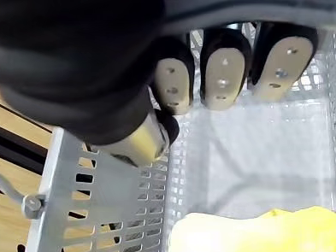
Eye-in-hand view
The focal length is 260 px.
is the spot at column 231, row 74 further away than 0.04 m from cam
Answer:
yes
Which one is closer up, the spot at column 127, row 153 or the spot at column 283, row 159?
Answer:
the spot at column 127, row 153
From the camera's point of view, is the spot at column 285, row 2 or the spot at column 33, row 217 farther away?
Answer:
the spot at column 33, row 217
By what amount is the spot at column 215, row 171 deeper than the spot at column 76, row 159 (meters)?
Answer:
0.123 m
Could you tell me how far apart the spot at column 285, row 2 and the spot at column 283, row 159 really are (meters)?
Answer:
0.285 m
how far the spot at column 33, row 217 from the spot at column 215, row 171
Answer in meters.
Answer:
0.222 m
